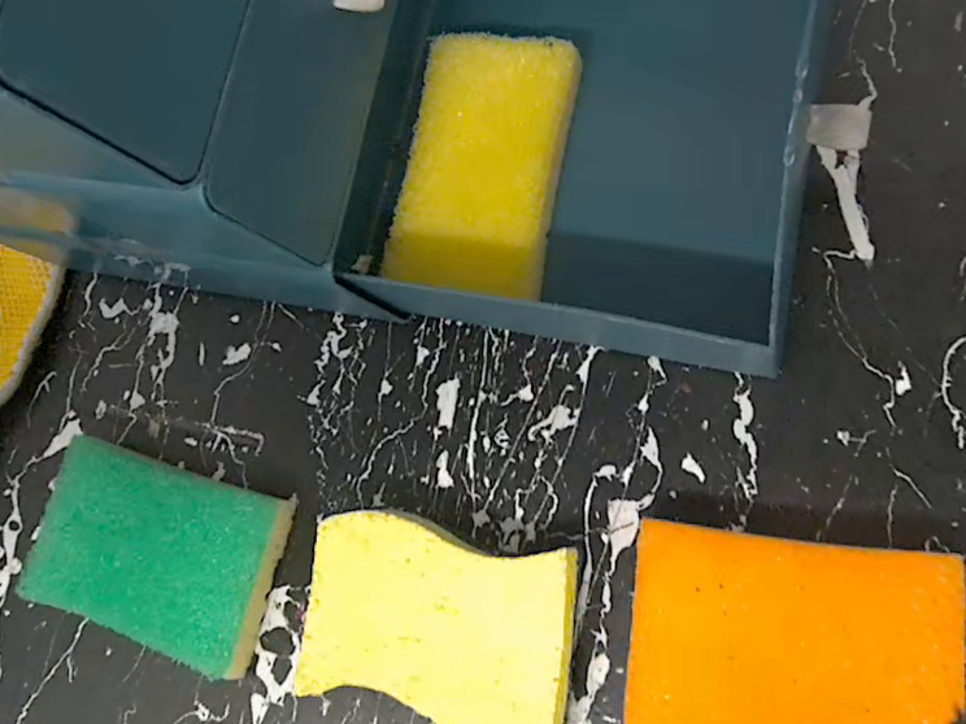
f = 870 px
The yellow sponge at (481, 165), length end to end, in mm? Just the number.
111
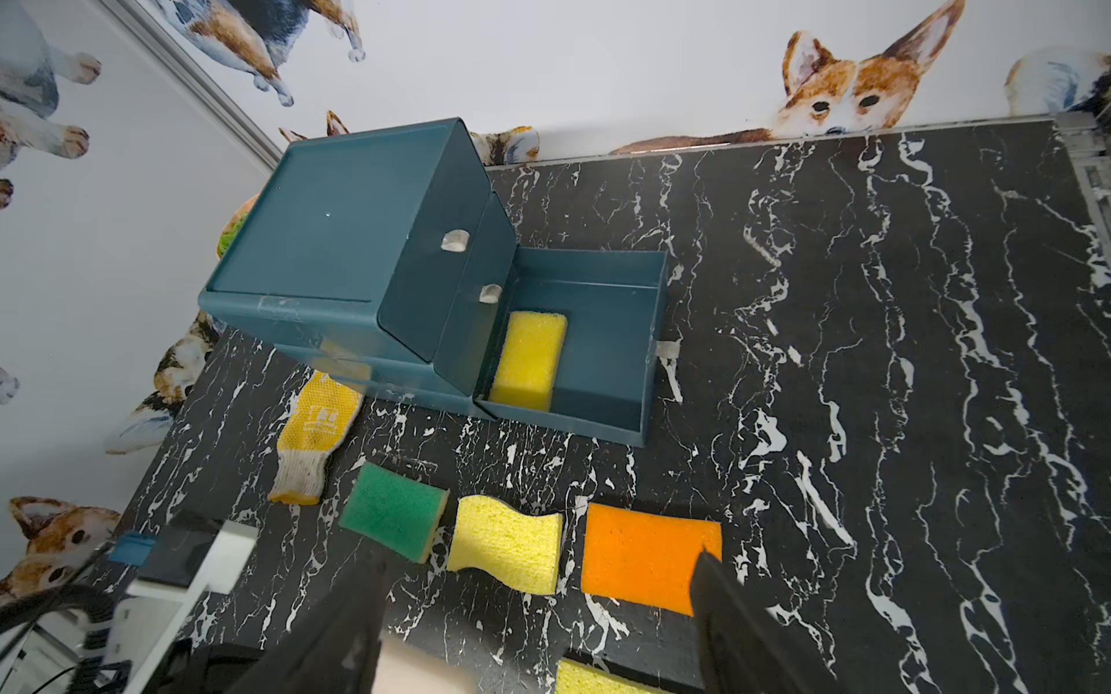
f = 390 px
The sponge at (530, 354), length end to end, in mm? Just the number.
109
